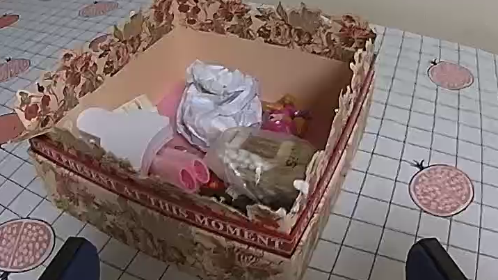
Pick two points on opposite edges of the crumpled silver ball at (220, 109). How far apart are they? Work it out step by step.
Actual size ≈ 8.1 cm
Endpoints: (181, 99), (261, 120)
Size in pixels = sqrt((261 - 181)^2 + (120 - 99)^2) = 83 px
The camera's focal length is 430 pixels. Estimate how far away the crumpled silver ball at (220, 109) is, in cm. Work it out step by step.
Depth = focal length * actual size / size in pixels = 430 * 8.1 / 83 = 42.0 cm
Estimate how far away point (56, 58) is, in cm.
57.0
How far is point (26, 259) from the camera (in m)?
0.313
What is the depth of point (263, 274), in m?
0.259
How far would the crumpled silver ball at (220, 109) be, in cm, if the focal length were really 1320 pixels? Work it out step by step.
Depth = focal length * actual size / size in pixels = 1320 * 8.1 / 83 = 128.8 cm
